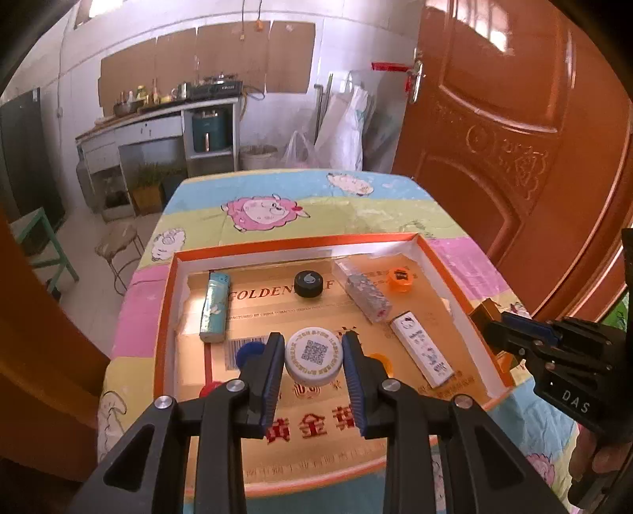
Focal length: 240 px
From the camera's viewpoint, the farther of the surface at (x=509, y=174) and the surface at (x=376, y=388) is the surface at (x=509, y=174).
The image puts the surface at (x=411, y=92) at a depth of 70.3 cm.
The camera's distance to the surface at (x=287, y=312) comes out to 22.6 cm.
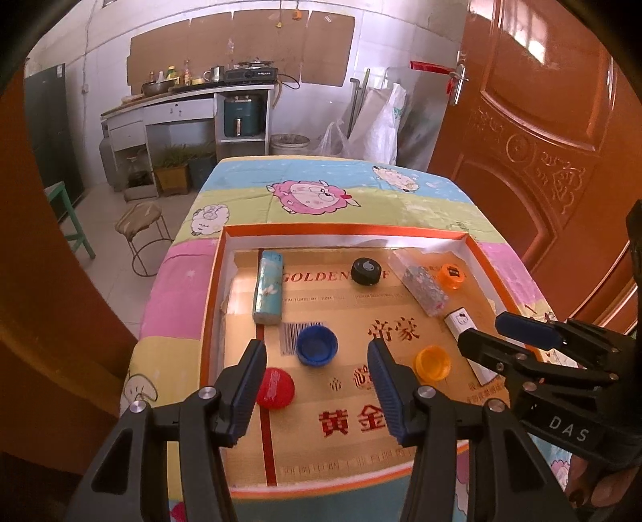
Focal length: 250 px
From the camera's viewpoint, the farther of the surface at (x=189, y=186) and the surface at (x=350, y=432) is the surface at (x=189, y=186).
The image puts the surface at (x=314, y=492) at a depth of 10.5 cm.
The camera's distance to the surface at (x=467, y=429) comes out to 6.1 cm.
